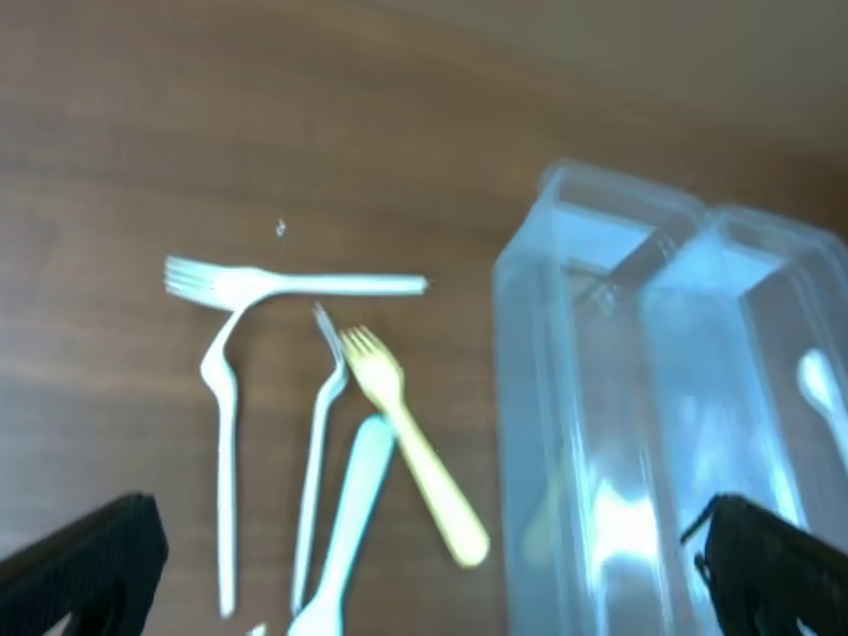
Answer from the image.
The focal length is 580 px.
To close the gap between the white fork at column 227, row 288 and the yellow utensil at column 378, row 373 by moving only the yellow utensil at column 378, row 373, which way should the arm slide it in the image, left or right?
left
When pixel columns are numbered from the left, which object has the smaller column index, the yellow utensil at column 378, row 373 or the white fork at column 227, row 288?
the white fork
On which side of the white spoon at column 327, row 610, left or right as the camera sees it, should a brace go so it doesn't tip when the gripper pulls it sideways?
right
